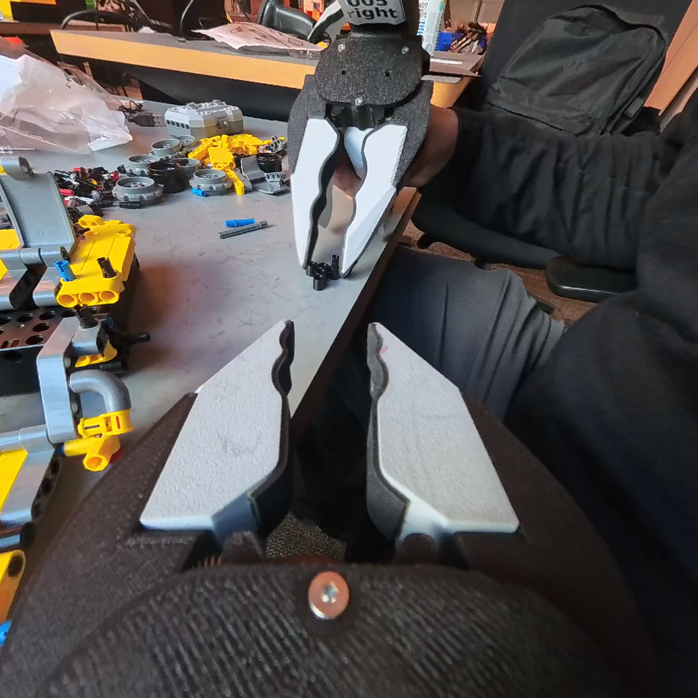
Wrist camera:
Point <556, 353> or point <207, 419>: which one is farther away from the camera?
point <556, 353>
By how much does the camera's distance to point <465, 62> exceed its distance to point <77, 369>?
Roughly 81.5 cm.
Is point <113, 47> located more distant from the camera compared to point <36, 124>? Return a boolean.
True
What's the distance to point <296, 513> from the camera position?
That's 58.4 cm.
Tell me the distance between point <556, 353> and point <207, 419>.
Somewhere around 23.1 cm.
